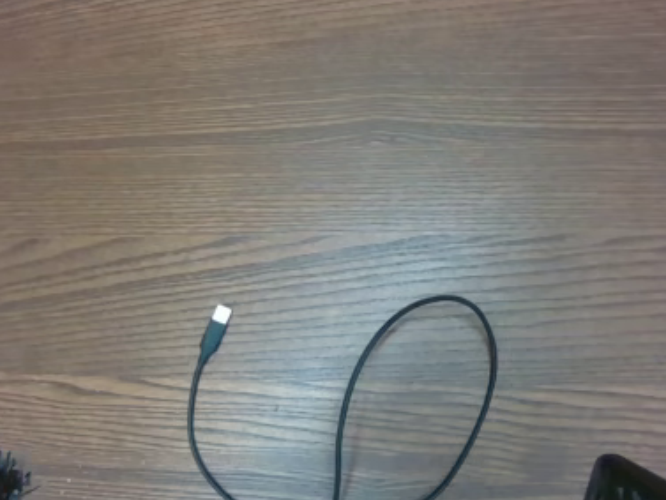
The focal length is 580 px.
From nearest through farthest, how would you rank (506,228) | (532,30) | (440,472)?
(440,472) → (506,228) → (532,30)

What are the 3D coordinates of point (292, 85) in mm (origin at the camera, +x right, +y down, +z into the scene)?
(-36, -144, 508)

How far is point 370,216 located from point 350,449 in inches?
7.37

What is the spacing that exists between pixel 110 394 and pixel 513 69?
1.424 feet

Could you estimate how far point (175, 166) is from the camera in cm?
50.1

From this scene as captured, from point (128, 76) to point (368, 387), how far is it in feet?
1.15

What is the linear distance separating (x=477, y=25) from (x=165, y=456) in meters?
0.45

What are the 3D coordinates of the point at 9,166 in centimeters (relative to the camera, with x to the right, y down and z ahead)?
(-29.6, -7.6, 51.4)

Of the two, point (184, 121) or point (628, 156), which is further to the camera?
point (184, 121)

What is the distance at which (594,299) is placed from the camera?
45.1cm

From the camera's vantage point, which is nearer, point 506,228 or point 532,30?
point 506,228

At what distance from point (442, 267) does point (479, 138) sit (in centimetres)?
11.3

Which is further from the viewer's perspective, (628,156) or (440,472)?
(628,156)

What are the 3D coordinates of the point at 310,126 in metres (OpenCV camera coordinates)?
(-0.020, -0.106, 0.499)

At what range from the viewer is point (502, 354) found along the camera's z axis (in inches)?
17.62

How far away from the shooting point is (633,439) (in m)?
0.43

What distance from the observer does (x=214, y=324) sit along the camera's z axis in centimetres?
46.8

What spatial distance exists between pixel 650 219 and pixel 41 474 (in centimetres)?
53.3

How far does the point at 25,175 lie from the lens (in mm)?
511

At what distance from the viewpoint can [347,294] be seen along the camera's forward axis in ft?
1.53

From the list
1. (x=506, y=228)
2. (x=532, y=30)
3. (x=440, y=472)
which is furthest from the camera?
(x=532, y=30)

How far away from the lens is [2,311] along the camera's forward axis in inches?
19.15

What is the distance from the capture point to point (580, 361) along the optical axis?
1.451 feet
